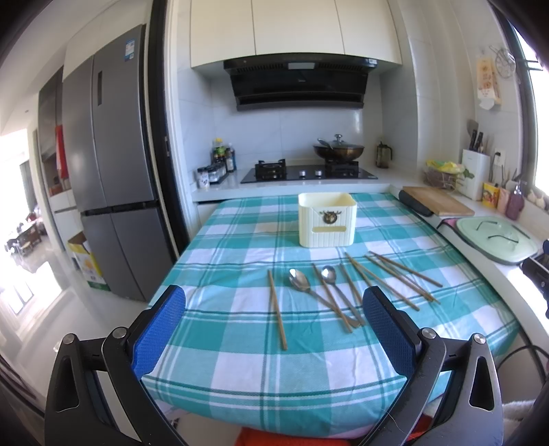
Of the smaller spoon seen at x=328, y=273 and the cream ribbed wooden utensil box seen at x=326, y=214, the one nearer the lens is the smaller spoon.
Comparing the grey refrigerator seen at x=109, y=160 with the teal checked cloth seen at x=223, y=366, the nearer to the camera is the teal checked cloth.
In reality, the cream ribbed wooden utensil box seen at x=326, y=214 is 16 cm wide.
